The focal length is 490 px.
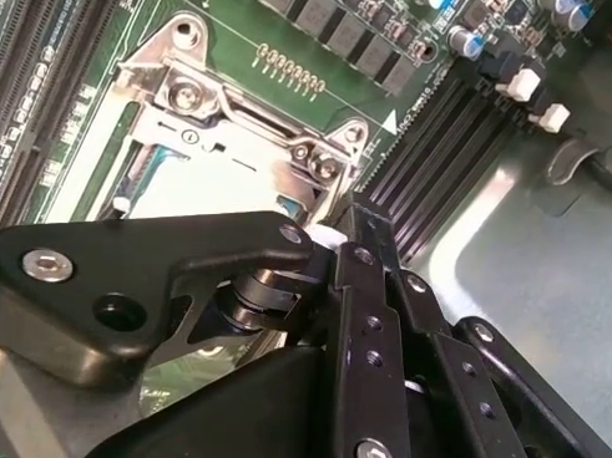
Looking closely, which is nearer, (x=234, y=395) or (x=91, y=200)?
(x=234, y=395)

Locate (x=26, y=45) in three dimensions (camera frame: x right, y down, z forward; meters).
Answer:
(-0.061, -0.040, 0.113)

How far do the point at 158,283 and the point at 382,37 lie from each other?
0.09m

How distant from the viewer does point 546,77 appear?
0.17m

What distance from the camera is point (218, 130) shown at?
0.13m

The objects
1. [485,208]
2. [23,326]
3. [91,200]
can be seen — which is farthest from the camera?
[485,208]

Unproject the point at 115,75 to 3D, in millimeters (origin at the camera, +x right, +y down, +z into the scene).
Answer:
(-45, -37, 122)

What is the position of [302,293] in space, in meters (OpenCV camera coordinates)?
(-0.001, 0.014, 0.108)

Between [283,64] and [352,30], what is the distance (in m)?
0.02

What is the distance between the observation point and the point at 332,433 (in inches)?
2.49

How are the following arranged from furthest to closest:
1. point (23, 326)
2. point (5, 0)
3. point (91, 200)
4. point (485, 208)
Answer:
point (485, 208)
point (91, 200)
point (5, 0)
point (23, 326)

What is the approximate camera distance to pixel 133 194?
0.14 m

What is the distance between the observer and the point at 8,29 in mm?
110

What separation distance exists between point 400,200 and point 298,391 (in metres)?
0.11

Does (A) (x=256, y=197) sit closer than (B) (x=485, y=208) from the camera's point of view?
Yes

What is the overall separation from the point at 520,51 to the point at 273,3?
0.265ft

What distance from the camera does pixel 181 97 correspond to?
0.12 meters

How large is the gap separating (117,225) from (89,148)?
54mm

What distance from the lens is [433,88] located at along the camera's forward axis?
153 mm

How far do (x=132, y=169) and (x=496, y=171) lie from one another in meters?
0.13

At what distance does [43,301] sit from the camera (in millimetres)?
65

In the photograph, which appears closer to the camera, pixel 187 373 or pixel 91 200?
pixel 91 200

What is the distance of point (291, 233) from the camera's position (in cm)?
11.1
